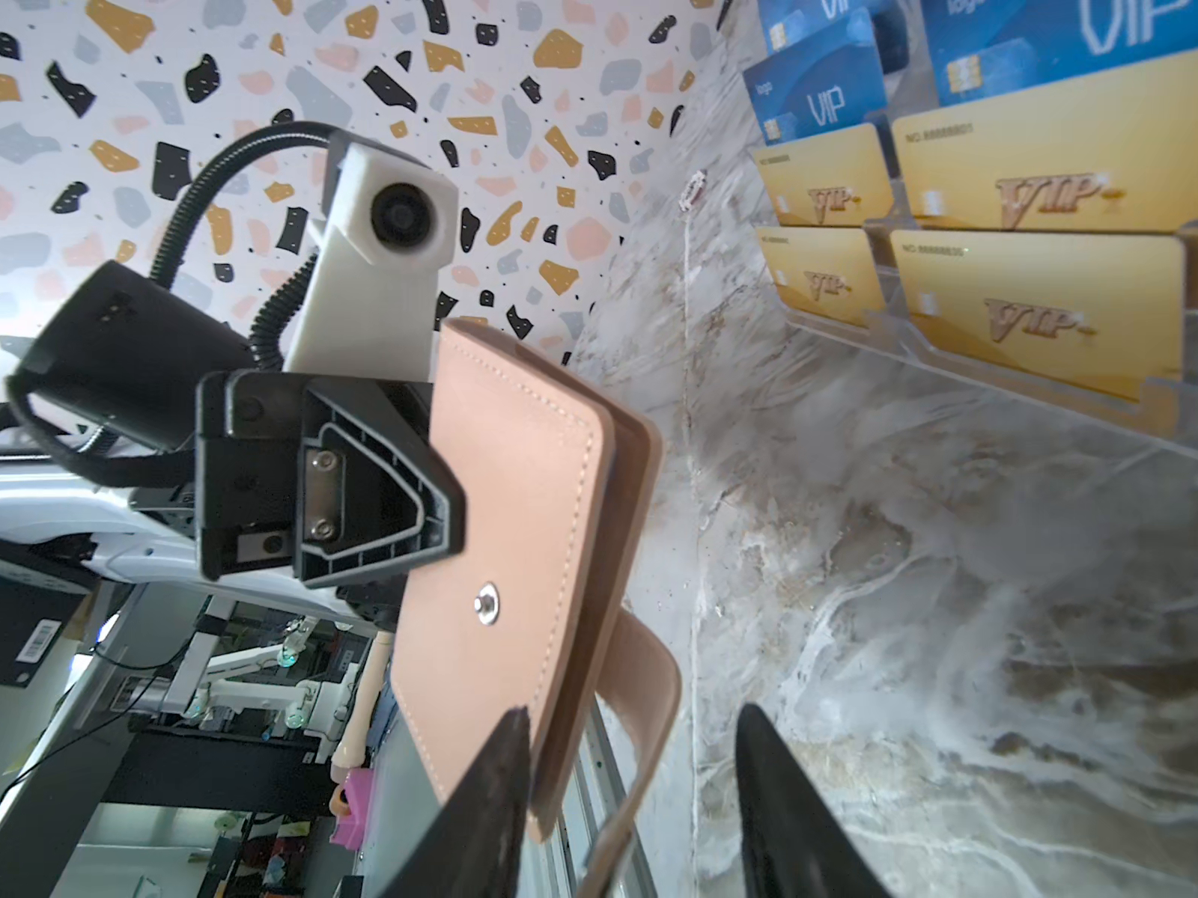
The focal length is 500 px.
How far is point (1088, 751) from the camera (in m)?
0.13
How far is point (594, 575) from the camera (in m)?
0.10
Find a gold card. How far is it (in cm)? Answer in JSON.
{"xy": [1064, 307], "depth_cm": 13.9}
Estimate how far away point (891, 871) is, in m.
0.16
